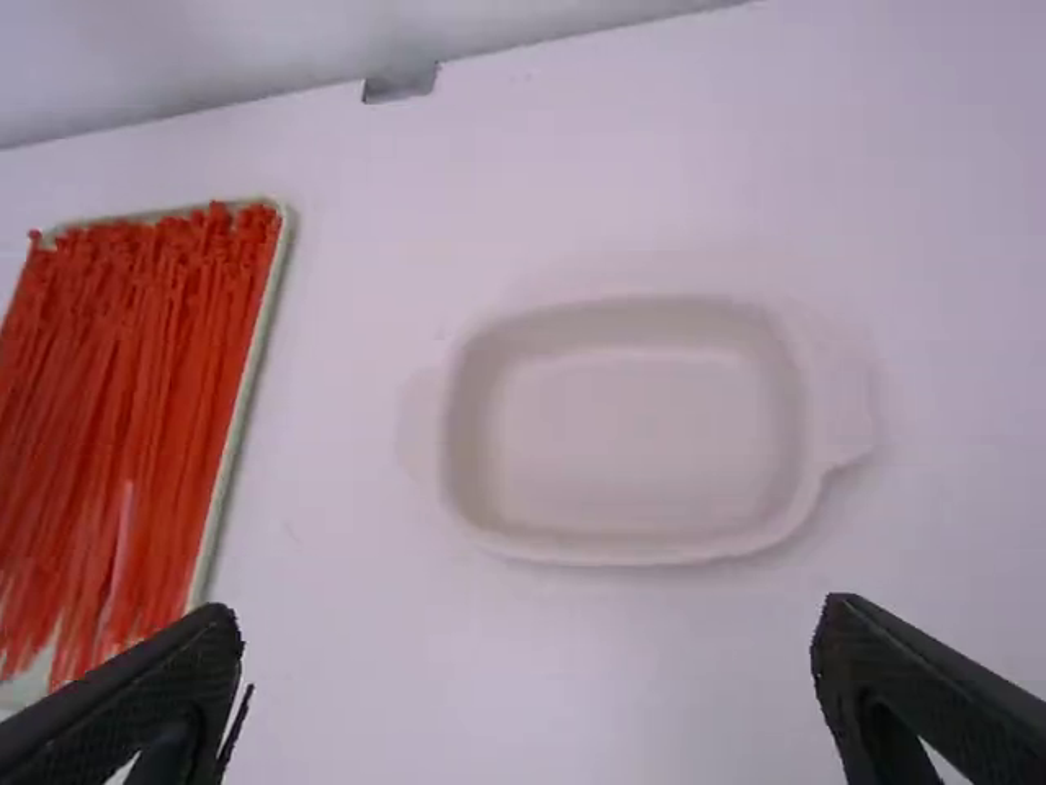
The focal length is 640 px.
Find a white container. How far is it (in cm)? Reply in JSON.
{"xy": [648, 429], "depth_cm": 35.7}
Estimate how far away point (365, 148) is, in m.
0.503
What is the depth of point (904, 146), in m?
0.379
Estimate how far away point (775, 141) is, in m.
0.404
